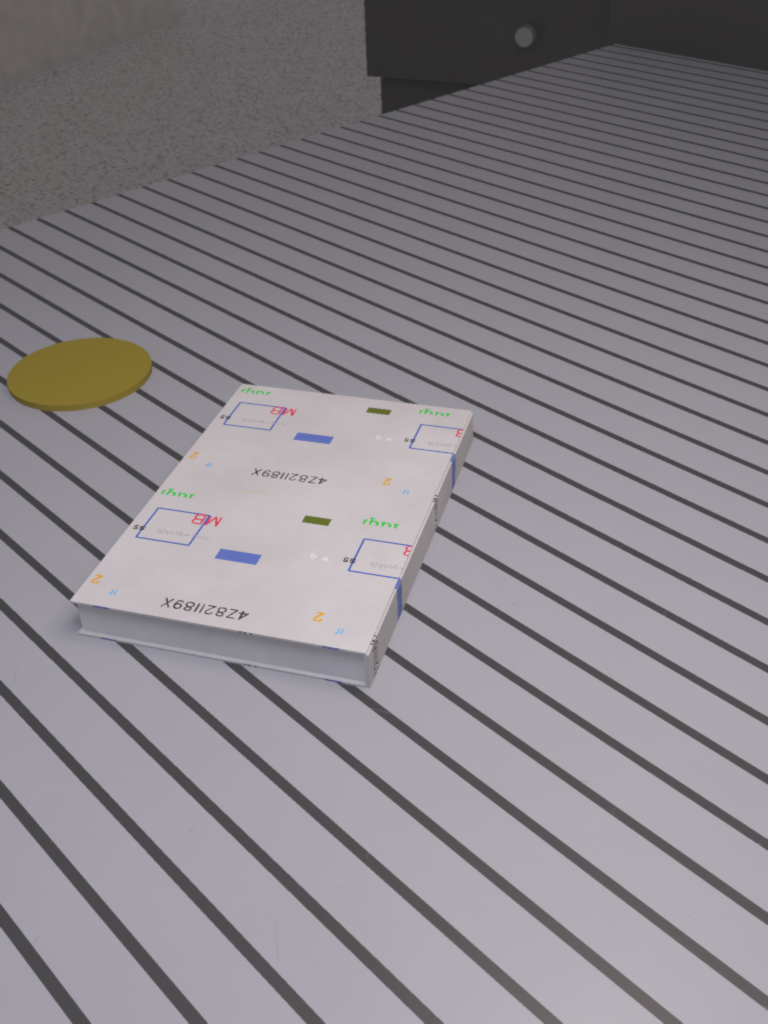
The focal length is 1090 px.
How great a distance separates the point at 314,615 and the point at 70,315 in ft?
1.25

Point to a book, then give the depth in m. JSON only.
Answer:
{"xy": [284, 535], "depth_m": 0.490}

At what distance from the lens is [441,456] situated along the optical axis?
1.769 ft

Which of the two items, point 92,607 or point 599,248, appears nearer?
point 92,607

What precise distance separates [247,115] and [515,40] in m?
2.41

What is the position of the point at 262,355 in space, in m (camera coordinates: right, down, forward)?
(-0.075, -0.097, 0.674)

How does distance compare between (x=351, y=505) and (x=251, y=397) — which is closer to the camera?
(x=351, y=505)

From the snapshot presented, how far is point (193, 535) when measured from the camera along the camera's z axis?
49.2 centimetres

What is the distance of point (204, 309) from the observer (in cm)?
73.1

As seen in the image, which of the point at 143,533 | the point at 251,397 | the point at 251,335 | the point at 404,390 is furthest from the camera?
the point at 251,335

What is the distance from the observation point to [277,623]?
442 millimetres

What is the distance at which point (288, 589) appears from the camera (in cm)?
45.9

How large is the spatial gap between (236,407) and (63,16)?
4.30 metres

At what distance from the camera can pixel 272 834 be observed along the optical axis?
380 millimetres

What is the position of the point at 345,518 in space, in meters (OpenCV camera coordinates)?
(-0.018, 0.003, 0.499)

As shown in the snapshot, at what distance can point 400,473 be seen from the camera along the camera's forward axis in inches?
20.79

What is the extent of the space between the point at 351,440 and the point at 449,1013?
0.30m

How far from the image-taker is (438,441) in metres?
0.55
